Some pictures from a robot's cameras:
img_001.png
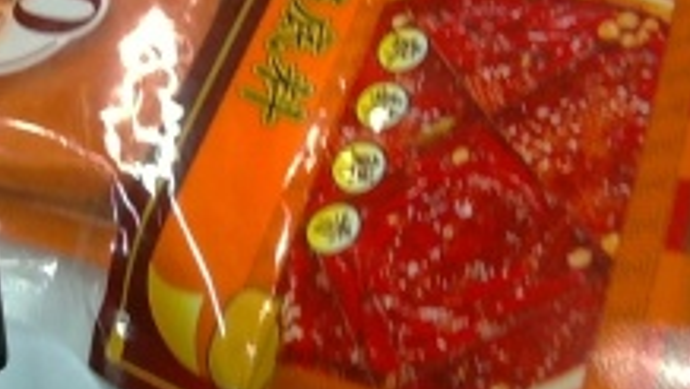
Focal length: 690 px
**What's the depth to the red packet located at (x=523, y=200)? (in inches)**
3.9 inches.

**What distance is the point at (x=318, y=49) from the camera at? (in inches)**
4.7 inches.

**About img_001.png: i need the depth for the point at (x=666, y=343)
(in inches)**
3.3 inches.

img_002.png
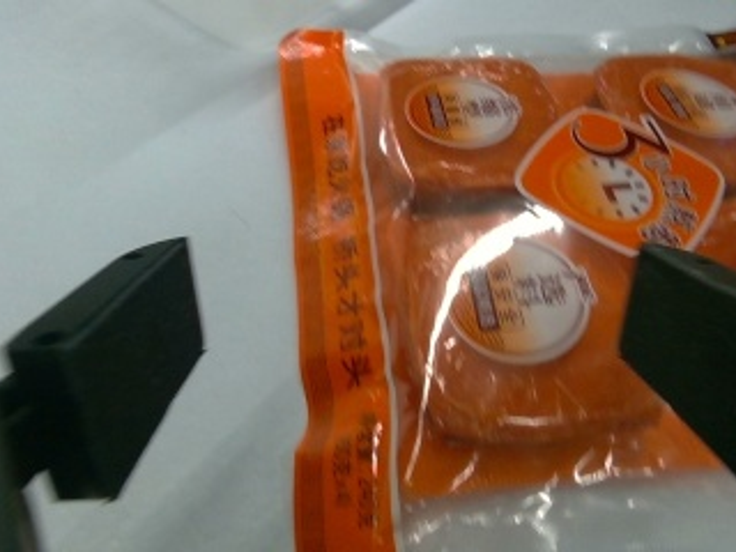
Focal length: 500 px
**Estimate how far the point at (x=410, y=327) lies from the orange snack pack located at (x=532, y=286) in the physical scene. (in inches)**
1.3 inches.

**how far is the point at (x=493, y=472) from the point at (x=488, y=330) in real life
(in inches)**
1.3 inches.

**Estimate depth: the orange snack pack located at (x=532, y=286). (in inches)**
4.9 inches.

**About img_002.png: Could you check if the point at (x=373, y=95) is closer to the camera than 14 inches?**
Yep.

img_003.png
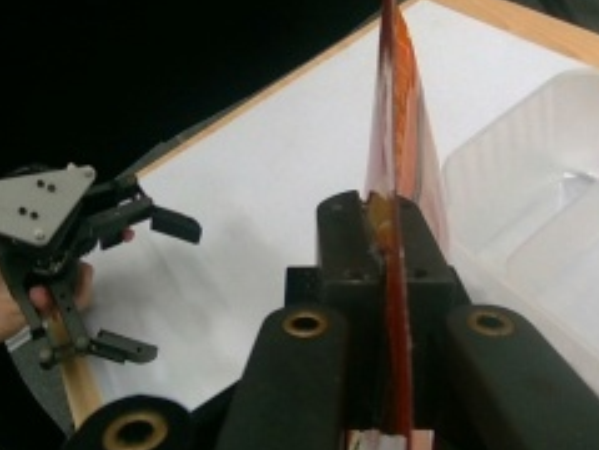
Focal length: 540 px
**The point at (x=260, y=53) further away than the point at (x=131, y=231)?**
Yep.

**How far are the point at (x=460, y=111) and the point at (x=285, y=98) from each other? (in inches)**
7.4 inches.

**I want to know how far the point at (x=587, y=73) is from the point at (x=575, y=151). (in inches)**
2.6 inches.

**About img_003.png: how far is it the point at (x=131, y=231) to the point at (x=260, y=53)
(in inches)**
28.0 inches.

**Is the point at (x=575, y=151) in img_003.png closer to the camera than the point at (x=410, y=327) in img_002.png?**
Nope.

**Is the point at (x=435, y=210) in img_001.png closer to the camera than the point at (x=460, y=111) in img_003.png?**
Yep.

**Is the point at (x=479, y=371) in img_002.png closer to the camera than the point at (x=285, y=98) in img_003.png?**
Yep.

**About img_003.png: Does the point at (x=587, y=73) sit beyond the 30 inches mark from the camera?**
Nope.

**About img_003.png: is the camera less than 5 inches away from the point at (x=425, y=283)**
Yep.

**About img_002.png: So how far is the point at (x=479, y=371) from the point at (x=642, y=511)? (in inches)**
2.1 inches.

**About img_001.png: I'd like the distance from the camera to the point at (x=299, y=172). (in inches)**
4.4 inches.

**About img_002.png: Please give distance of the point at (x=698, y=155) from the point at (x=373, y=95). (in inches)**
4.1 inches.

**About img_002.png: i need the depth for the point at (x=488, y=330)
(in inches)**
4.8 inches.

